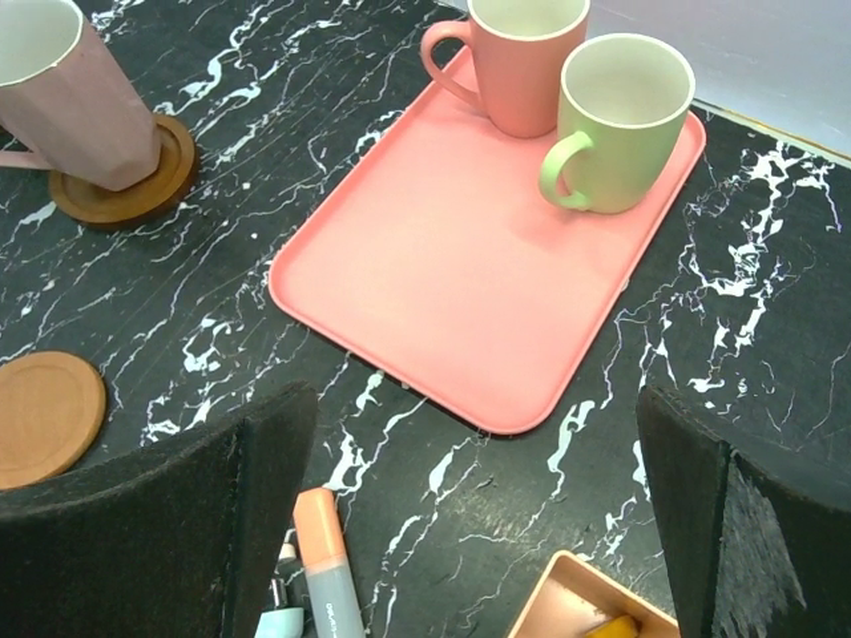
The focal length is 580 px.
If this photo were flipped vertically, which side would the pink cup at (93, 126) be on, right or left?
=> left
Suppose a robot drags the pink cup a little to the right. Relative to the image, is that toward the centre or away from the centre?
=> toward the centre
